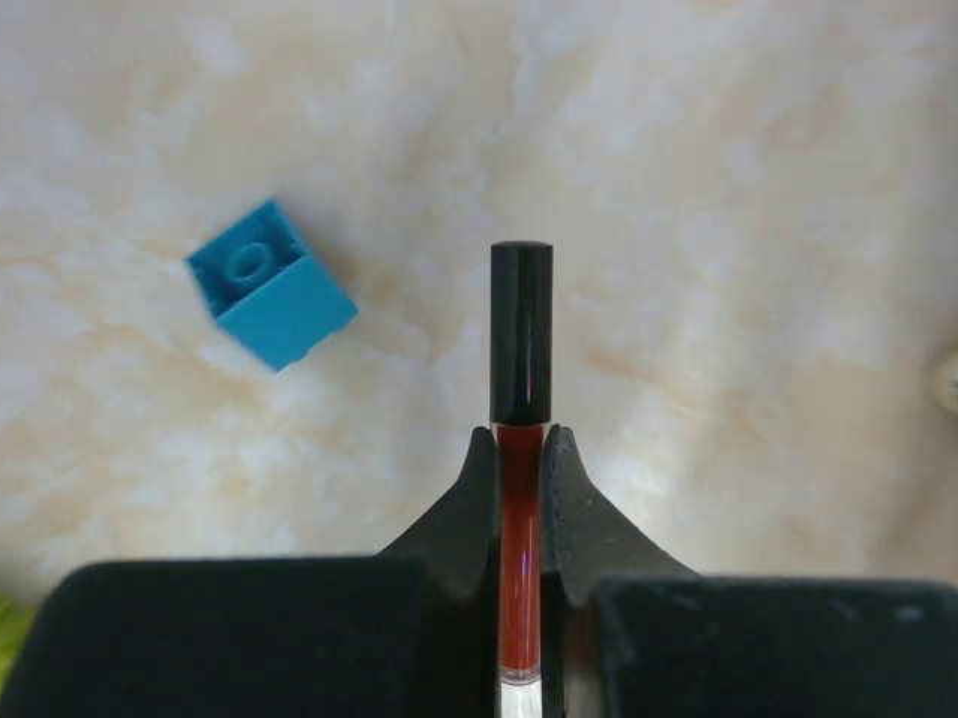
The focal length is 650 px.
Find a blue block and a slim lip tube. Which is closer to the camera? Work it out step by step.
Blue block: at (271, 286), depth: about 17.3 cm
Slim lip tube: at (520, 320), depth: about 12.2 cm
Comparison: 12.2 < 17.3
Closer: slim lip tube
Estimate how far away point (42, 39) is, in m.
0.185
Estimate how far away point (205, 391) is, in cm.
20.3
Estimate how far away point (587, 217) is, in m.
0.219
